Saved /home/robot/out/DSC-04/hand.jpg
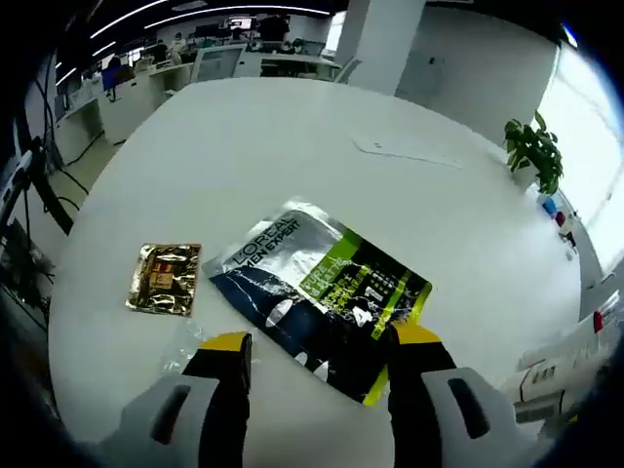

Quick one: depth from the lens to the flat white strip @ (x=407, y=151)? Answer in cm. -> 35 cm.
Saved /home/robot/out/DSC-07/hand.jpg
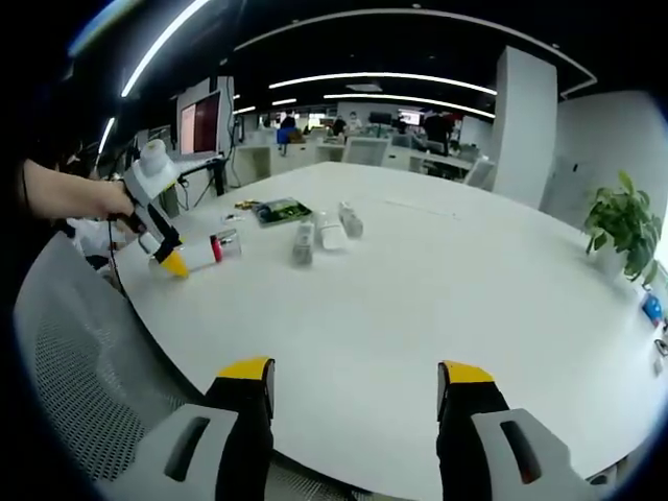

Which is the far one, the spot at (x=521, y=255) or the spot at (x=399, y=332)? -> The spot at (x=521, y=255).
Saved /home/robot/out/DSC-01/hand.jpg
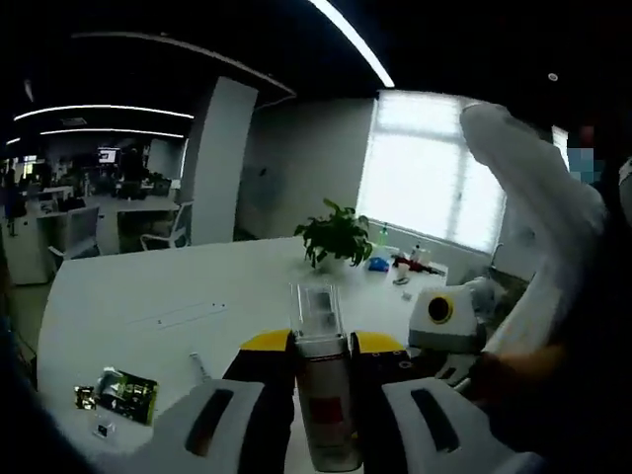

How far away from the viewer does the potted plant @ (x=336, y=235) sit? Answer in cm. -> 99 cm.
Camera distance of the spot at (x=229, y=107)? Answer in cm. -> 236 cm.
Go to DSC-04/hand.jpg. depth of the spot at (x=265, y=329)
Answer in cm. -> 12 cm.
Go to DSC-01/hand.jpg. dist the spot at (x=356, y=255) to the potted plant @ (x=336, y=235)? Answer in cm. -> 16 cm.
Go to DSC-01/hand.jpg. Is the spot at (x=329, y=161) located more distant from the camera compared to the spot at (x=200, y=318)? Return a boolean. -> True
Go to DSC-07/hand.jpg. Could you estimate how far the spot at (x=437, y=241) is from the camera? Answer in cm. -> 41 cm.
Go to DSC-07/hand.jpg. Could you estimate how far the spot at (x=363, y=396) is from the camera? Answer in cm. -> 16 cm.
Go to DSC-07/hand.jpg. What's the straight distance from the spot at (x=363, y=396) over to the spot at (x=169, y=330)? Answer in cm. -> 24 cm.
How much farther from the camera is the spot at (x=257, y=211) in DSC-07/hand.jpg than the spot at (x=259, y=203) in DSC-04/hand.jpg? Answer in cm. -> 30 cm.
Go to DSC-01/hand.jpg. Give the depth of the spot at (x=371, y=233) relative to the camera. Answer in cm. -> 247 cm.
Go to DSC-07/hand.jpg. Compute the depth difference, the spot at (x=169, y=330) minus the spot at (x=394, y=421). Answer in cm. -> 5 cm.
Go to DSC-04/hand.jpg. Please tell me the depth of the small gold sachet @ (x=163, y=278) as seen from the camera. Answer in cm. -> 13 cm.
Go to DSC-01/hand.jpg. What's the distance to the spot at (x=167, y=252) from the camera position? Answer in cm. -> 87 cm.
